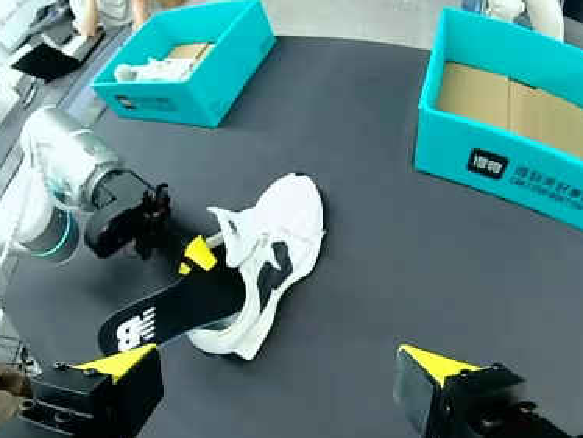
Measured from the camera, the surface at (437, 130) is 16 inches away.
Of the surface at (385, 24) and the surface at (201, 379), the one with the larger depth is the surface at (385, 24).
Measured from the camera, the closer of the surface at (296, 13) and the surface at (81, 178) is the surface at (81, 178).
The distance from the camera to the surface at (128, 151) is 28 inches.
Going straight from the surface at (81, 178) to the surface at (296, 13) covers 94 inches.
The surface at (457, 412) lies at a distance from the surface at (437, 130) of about 16 inches.
